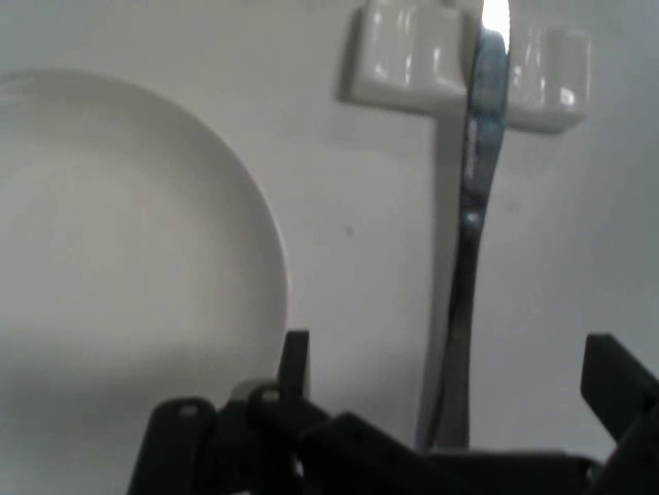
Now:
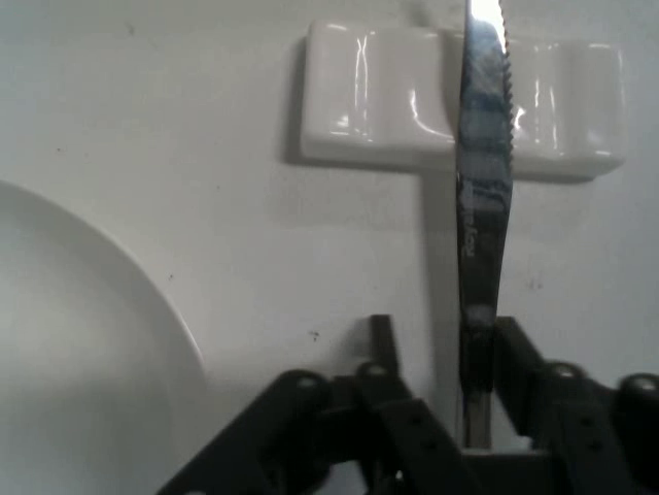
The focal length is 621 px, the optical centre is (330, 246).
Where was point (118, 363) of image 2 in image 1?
[208, 235]
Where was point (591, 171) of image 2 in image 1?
[562, 126]
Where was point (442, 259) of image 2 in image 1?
[447, 183]
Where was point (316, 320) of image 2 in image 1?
[352, 219]
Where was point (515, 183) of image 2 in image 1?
[506, 129]
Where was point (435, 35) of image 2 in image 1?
[458, 15]
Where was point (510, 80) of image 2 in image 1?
[510, 52]
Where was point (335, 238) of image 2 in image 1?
[370, 160]
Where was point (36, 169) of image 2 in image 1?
[152, 87]
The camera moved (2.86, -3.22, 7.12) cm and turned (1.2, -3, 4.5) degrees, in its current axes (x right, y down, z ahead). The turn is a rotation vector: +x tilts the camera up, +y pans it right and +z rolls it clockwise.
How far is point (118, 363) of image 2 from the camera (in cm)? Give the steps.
Same point in image 1: (208, 235)
Lens distortion: small
With the camera's turn undone = (208, 235) rotated by (-1.2, 3, -4.5) degrees = (241, 256)
Parallax in x = 241 - 118 = 123 px
Pixels from centre = 241 - 330 = -89 px
Depth = (focal length * move right - pixels from centre * move ahead) / parallax = (621 * 2.86 - (-89) * 7.12) / 123 = (1776.06 - (-633.68)) / 123 = 2409.74 / 123 = 19.6 cm
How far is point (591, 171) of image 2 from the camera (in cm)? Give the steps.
Same point in image 1: (562, 126)
Lens distortion: small
With the camera's turn undone = (562, 126) rotated by (-1.2, 3, -4.5) degrees = (589, 118)
Parallax in y = 118 - 171 = -53 px
Pixels from centre = 118 - 246 = -128 px
Depth = (focal length * move down - pixels from centre * move ahead) / parallax = (621 * (-3.22) - (-128) * 7.12) / (-53) = (-1999.62 - (-911.36)) / (-53) = -1088.26 / (-53) = 20.5 cm
